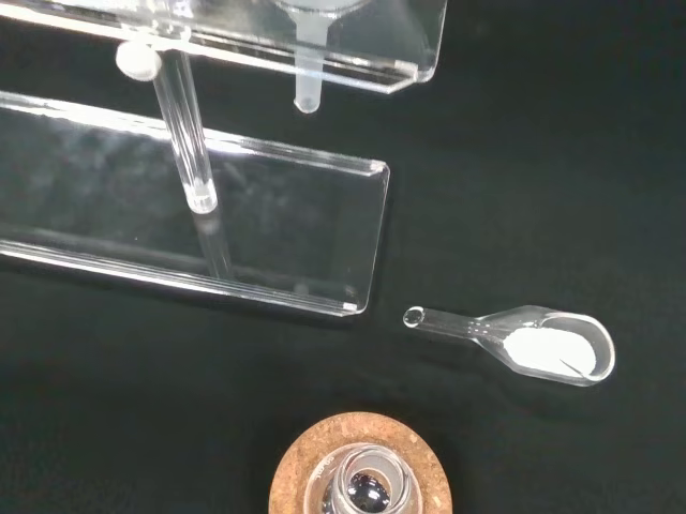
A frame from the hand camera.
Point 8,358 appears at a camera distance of 32.0 centimeters.
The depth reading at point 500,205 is 38.0 centimeters.
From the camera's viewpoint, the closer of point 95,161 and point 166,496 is point 166,496.
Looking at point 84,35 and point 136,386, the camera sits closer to point 136,386.
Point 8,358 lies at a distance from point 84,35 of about 20.5 centimeters.
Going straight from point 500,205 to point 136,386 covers 22.0 centimeters.
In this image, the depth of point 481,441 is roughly 32.1 centimeters.
